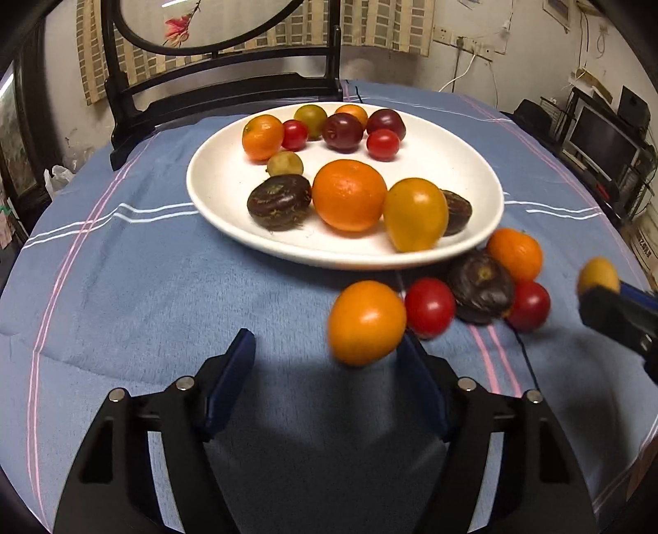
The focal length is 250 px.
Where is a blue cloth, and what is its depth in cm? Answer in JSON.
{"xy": [144, 288], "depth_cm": 13.4}
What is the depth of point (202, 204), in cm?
12.9
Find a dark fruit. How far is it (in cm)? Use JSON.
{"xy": [481, 288], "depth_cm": 11.1}
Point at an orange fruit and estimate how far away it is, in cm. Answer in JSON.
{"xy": [366, 323], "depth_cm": 9.8}
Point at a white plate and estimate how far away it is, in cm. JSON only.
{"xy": [461, 164], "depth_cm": 20.4}
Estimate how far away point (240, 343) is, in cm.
10.2
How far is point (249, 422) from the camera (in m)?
0.095
